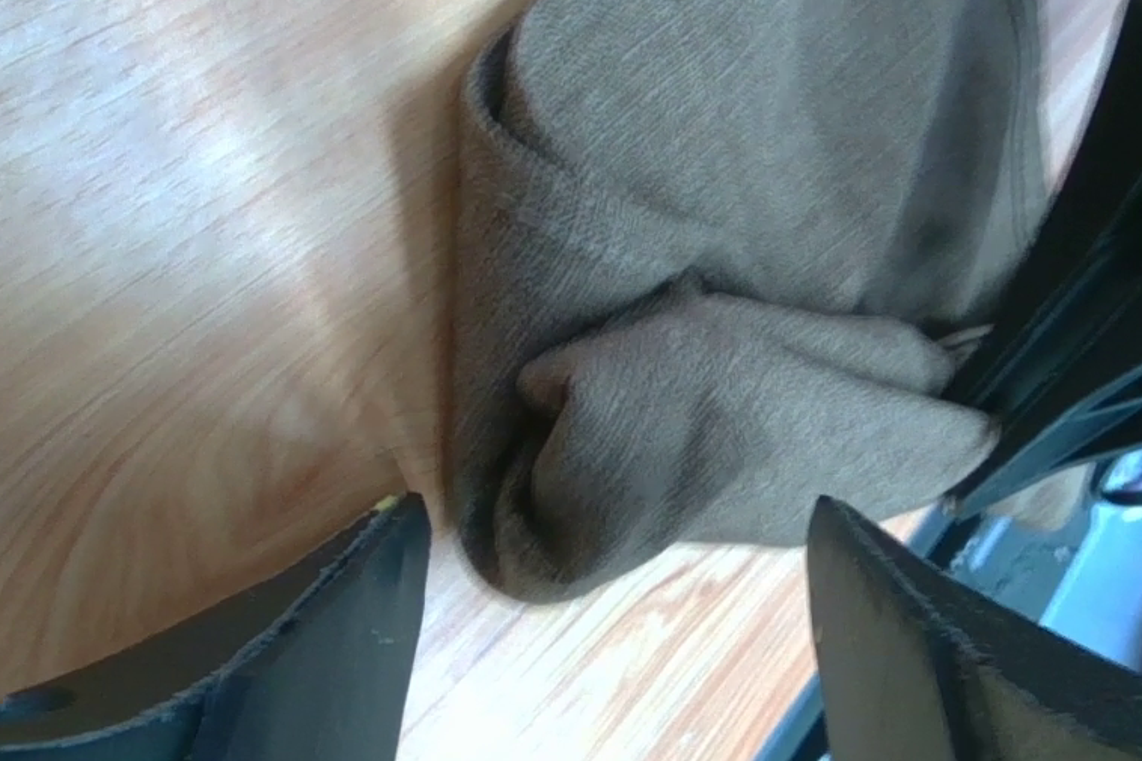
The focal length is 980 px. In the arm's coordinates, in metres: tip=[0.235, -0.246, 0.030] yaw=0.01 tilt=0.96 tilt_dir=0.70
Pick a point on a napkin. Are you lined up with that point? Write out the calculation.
Napkin: pixel (728, 302)
Spot straight below the gripper: (556, 500)
Error right in the picture ≈ 0.047 m
Error up in the picture ≈ 0.025 m
Picture right, in the arm's axes = (cos(yaw), sin(yaw)) = (cos(0.01), sin(0.01)) = (1.000, 0.010)
Picture up, in the arm's axes = (-sin(yaw), cos(yaw)) = (-0.010, 1.000)
Move = error right · picture right + error up · picture up = 0.047 · (1.000, 0.010) + 0.025 · (-0.010, 1.000) = (0.047, 0.025) m
New position = tip + move = (0.235, -0.246) + (0.047, 0.025) = (0.282, -0.221) m
Length of the move = √(0.047² + 0.025²) = 0.053 m
Lined up (within 0.02 m)? 0.053 ≥ 0.02, so no
